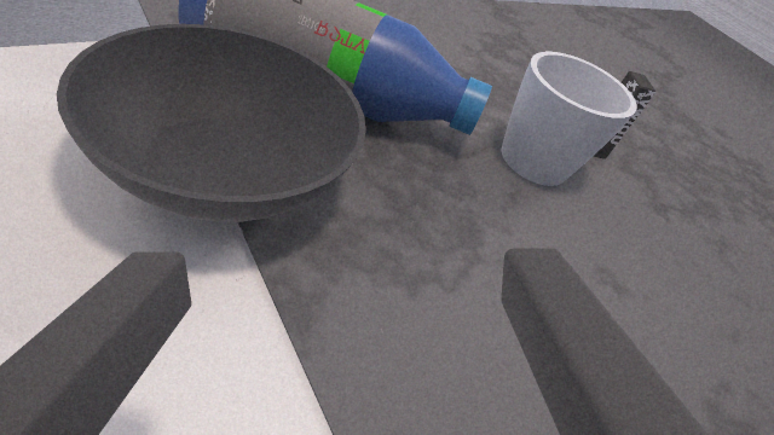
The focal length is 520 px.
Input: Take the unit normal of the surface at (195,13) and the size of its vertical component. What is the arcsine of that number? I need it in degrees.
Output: 5
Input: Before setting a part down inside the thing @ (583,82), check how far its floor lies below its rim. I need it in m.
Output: 0.054
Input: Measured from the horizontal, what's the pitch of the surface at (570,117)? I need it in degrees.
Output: 85
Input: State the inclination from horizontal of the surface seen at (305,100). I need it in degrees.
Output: 56
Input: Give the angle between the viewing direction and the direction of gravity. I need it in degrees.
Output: 47
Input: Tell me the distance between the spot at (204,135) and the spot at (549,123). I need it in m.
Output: 0.179
